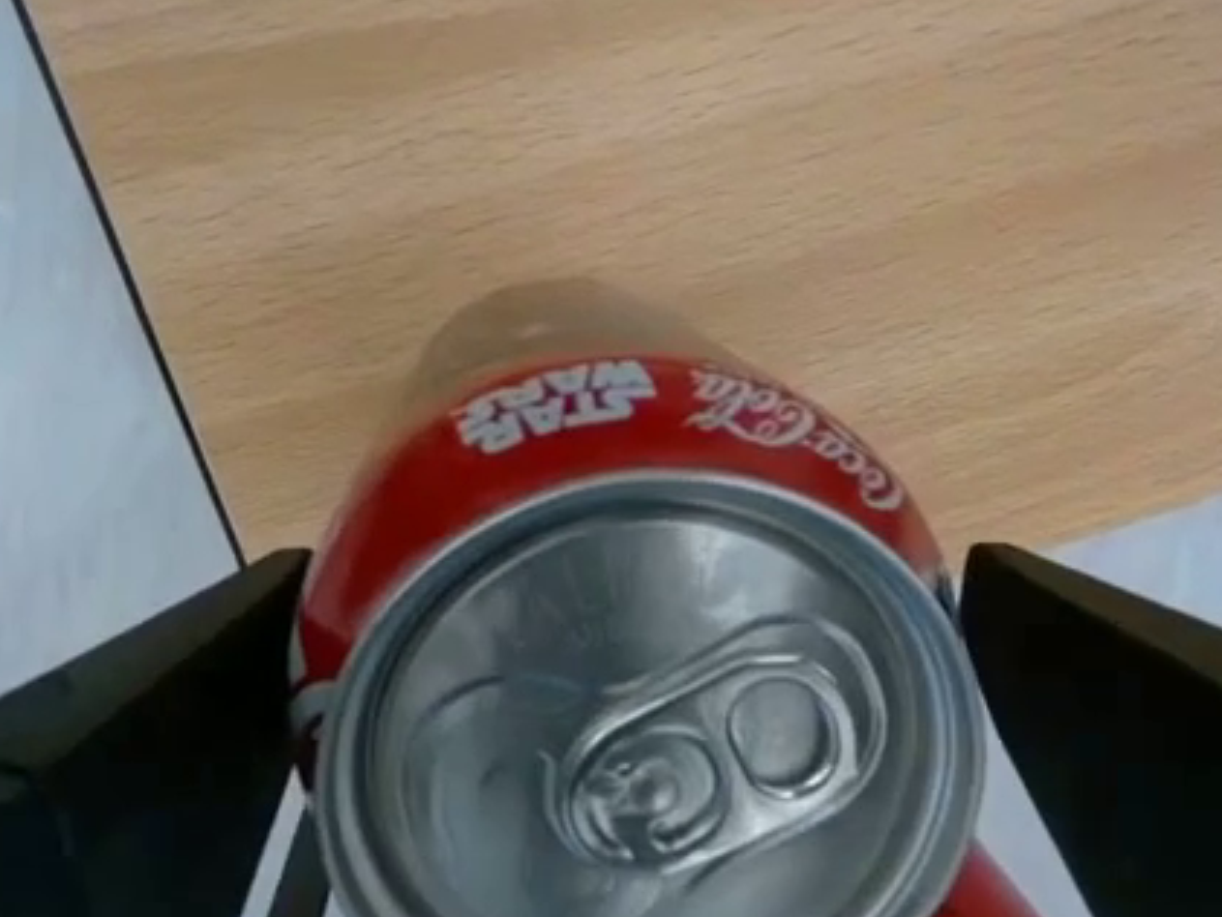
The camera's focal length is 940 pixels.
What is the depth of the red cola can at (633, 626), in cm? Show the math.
Real size ≈ 6.0 cm
Opposite edges: (297, 626), (953, 626)
Apparent size = 953 − 297 = 656 px
Depth = focal length × real size / apparent size = 940 × 6.0 / 656 = 8.6 cm
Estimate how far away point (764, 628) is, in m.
0.083
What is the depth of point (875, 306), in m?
0.191
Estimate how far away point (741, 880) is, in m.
0.086
